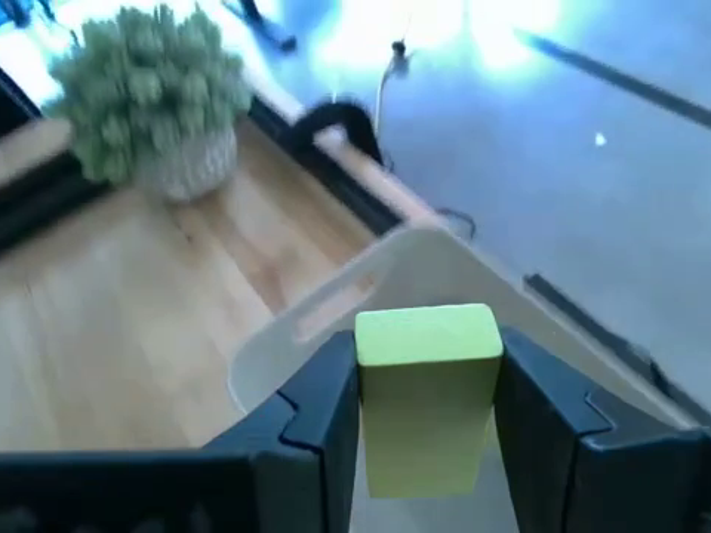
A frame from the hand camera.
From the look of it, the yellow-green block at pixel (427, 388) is 96 mm from the camera.
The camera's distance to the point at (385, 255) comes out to 262 mm.
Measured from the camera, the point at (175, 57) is 351 mm away.
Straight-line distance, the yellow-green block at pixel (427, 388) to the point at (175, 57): 342 mm.
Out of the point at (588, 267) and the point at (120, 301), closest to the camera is the point at (120, 301).
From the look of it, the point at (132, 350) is 355 mm from the camera.
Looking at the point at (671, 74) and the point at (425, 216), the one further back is the point at (671, 74).
